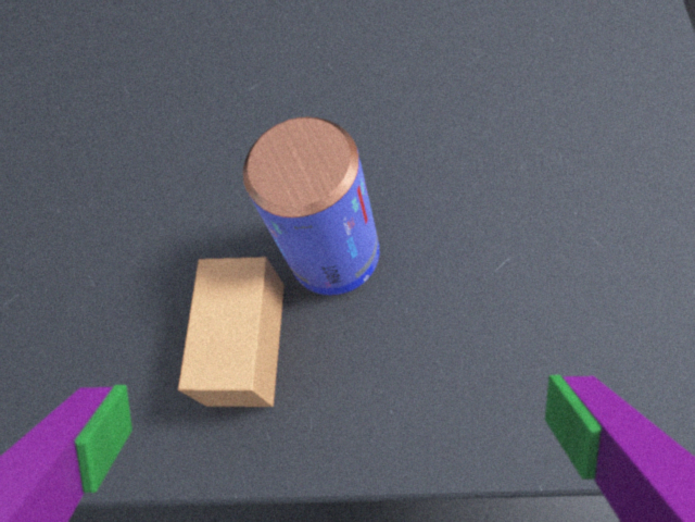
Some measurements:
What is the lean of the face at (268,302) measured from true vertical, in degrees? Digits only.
0

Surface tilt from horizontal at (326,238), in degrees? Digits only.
90

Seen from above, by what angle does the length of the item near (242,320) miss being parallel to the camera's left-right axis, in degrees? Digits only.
88

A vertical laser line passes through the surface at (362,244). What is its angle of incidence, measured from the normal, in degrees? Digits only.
90

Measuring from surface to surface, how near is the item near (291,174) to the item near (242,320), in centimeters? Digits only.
1.0

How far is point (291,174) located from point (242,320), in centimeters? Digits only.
10.3

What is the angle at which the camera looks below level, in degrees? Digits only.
64

